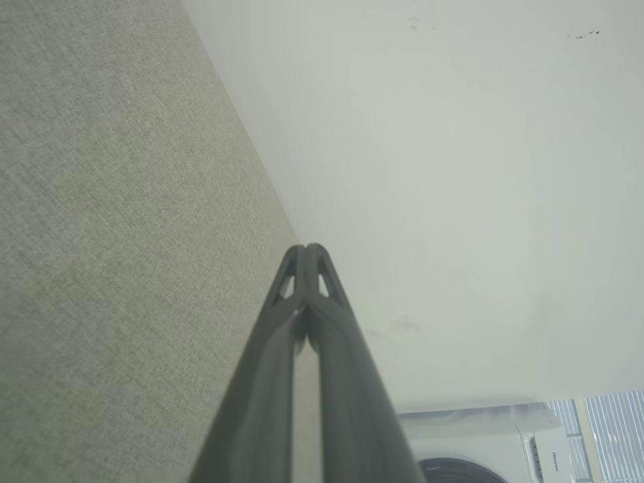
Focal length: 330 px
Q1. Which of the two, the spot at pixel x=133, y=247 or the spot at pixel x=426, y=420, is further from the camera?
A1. the spot at pixel x=426, y=420

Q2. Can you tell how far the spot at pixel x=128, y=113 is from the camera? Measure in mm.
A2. about 203 mm

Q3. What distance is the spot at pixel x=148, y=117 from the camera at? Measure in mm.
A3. about 221 mm

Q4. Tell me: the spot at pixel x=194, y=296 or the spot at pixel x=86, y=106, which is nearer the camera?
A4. the spot at pixel x=86, y=106

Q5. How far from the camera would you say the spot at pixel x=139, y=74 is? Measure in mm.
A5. about 221 mm

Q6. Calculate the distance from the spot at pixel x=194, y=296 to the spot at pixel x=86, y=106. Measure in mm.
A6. about 131 mm

